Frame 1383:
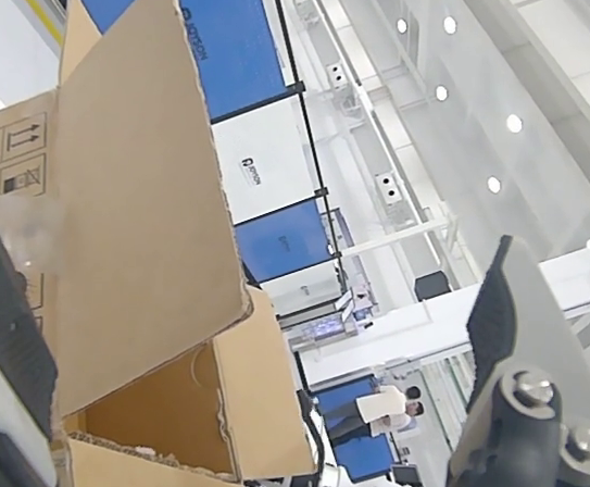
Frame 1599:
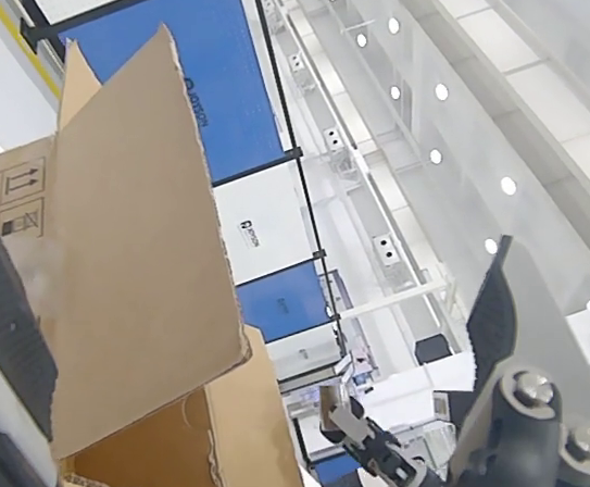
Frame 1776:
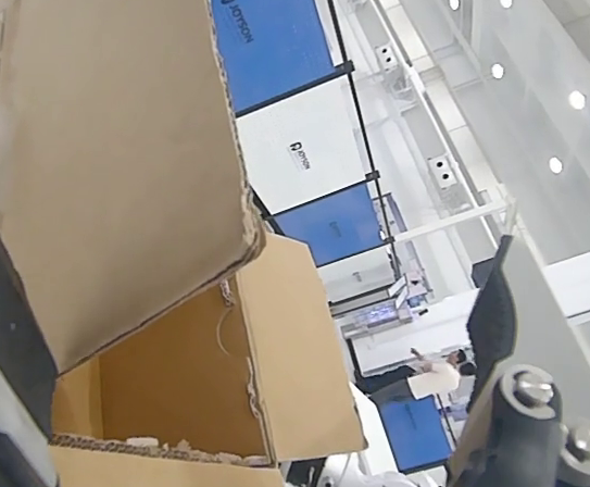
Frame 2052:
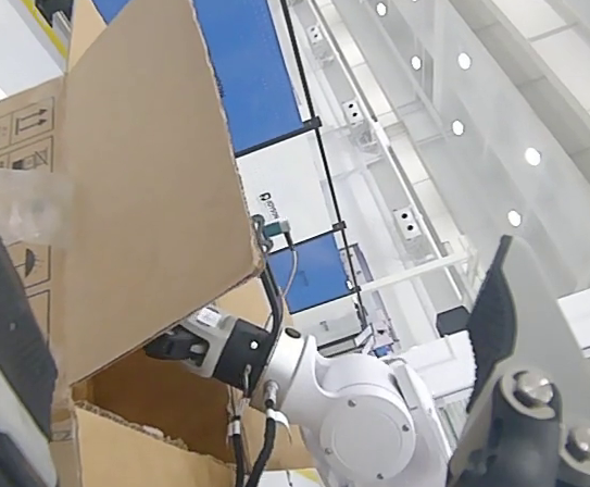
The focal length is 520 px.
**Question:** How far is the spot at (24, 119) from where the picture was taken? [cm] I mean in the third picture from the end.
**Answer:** Approx. 205 cm.

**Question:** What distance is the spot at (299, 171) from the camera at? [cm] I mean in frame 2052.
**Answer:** Approx. 383 cm.

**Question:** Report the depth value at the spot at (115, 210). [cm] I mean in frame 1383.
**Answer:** Approx. 24 cm.

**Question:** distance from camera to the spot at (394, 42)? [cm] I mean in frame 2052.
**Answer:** Approx. 767 cm.

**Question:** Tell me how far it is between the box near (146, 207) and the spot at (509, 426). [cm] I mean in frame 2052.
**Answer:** Approx. 20 cm.

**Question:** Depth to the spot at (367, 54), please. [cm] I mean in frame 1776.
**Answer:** Approx. 688 cm.

